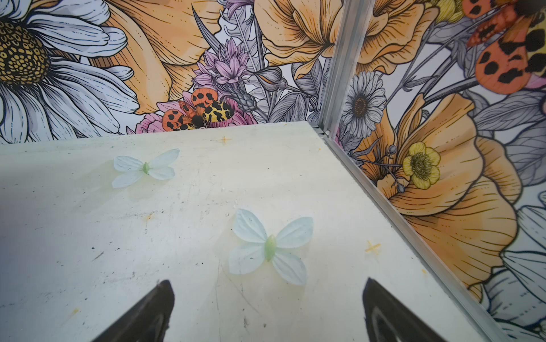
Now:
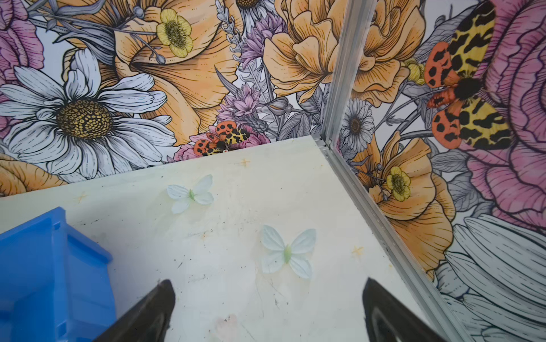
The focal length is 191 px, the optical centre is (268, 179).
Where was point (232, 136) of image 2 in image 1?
[212, 111]
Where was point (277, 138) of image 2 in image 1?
[267, 122]
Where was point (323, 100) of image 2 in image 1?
[322, 79]
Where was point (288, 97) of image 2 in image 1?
[282, 69]
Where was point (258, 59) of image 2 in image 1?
[248, 7]
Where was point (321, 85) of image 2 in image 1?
[321, 58]
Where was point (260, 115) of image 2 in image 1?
[248, 88]
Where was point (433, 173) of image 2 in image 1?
[479, 137]
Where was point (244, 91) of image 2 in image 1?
[228, 50]
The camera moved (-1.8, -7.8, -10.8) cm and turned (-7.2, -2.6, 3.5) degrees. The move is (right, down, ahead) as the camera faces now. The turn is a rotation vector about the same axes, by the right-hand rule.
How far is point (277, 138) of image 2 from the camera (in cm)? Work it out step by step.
Match in image 1: (267, 122)
Lens distortion: small
Corrected for the turn = (267, 122) rotated by (7.2, 2.6, -3.5) degrees = (271, 95)
Shift in y = 95 − 138 = -43 px
Pixels from centre = 95 − 179 = -84 px
Depth = (focal length × move down − pixels from centre × move ahead) ÷ shift = (191 × (-7.8) − (-84) × (-10.8)) ÷ (-43) = (-1489.8 − 907.2) ÷ (-43) = -2397 ÷ (-43) = 55.7 cm
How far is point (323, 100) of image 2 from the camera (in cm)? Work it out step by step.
Match in image 1: (322, 79)
Lens distortion: small, but non-square pixels can throw off triangulation
Depth by eye ≈ 51.3 cm
